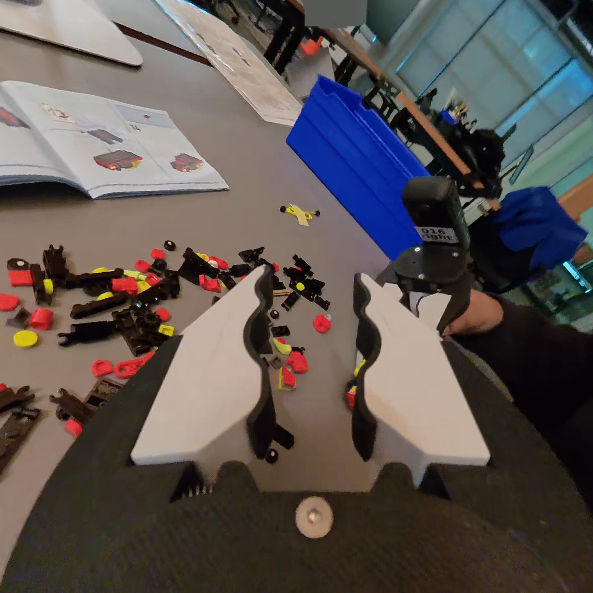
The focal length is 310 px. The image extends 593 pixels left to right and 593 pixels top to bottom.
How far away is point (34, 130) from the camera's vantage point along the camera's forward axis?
217 mm

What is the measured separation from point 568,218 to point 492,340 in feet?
8.05

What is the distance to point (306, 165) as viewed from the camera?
509mm

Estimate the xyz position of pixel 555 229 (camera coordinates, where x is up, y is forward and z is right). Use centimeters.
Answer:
(46.8, 207.1, 181.6)

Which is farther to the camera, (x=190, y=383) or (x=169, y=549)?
(x=190, y=383)

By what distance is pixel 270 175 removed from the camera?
16.11 inches

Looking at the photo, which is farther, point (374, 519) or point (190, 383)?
point (190, 383)

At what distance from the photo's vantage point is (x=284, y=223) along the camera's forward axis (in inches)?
14.27

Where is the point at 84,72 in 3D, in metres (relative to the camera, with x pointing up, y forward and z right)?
(0.199, 0.300, -0.187)

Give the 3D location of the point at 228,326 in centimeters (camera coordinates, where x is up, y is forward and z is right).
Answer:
(-1.0, 9.9, -2.1)

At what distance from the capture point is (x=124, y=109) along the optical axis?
300 mm

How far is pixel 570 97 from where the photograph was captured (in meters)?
4.62

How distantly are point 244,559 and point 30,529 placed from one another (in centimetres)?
4.0

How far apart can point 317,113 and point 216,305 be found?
1.478ft

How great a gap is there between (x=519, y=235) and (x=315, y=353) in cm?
254.8

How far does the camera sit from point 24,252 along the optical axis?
179 mm

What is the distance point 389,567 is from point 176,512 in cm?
3.4

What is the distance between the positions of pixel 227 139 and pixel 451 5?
22.498 feet

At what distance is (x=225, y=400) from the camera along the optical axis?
0.246 ft

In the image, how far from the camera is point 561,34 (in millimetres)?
4183
